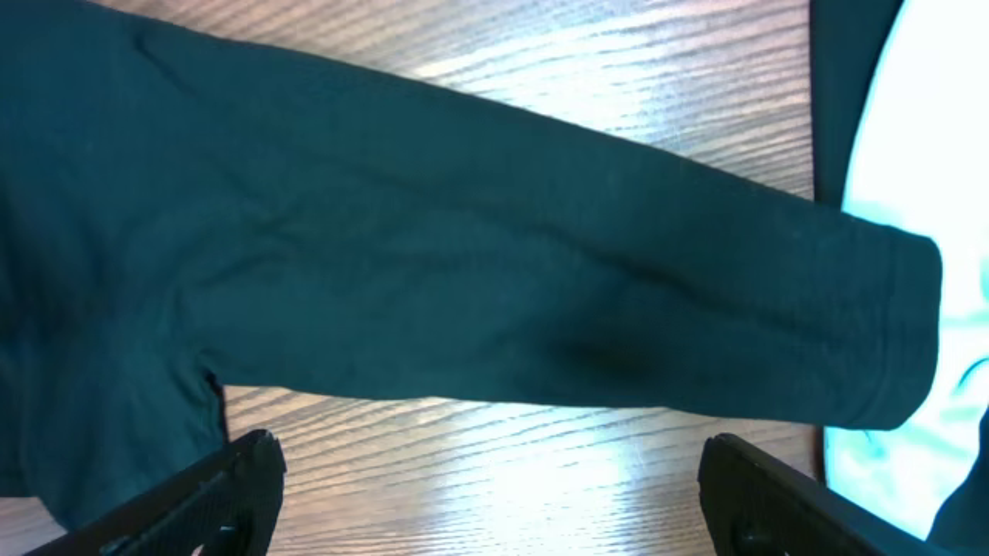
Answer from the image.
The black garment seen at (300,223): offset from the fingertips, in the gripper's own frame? left 121 mm / down 29 mm / forward 227 mm
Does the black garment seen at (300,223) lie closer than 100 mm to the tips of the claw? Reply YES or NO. NO
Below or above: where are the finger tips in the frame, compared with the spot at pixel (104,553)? above
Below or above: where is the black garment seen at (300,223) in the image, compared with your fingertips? above
